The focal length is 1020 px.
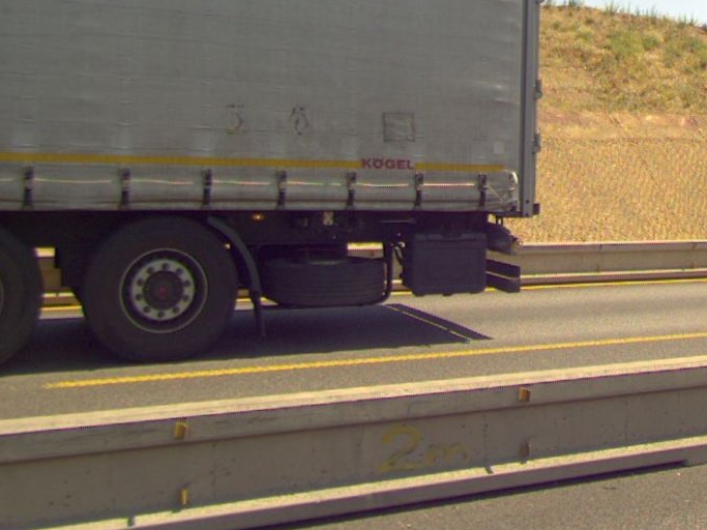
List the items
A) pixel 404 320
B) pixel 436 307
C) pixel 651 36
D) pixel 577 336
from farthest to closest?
pixel 651 36
pixel 436 307
pixel 404 320
pixel 577 336

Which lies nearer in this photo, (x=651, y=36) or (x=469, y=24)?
(x=469, y=24)

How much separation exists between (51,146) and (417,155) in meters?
2.63

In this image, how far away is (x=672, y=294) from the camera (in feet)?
35.5

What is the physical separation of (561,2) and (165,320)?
433cm

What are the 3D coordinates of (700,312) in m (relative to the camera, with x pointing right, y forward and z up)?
(3.37, 9.71, -0.48)

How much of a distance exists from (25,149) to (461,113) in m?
3.17

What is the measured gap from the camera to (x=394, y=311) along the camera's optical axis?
32.5 ft

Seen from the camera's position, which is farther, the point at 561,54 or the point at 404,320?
the point at 404,320

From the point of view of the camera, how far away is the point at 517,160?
8654 millimetres

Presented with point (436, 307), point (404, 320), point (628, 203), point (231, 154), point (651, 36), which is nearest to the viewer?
point (231, 154)

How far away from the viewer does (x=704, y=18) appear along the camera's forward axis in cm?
6271

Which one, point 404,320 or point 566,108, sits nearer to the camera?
point 566,108

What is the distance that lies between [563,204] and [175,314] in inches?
145

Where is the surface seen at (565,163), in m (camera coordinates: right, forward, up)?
(1.83, 8.79, 0.84)

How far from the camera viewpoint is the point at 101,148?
7.69 meters

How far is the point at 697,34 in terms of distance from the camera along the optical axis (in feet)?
200

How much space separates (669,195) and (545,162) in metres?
33.3

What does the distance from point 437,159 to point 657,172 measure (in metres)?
35.3

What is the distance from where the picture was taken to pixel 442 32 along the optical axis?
829 centimetres

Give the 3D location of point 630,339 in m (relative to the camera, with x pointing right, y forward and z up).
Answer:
(2.26, 8.26, -0.61)

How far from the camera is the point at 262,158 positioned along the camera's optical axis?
802cm

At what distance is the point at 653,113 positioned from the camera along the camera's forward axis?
4611cm
